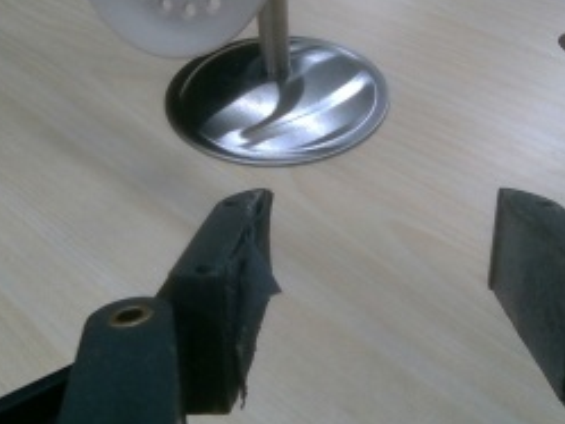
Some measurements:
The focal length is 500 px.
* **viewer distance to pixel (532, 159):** 284 mm
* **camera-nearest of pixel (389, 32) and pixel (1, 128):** Pixel (1, 128)
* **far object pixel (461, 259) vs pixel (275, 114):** Pixel (275, 114)
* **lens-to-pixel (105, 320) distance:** 68 mm
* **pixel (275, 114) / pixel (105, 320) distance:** 252 mm
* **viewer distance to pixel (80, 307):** 236 mm
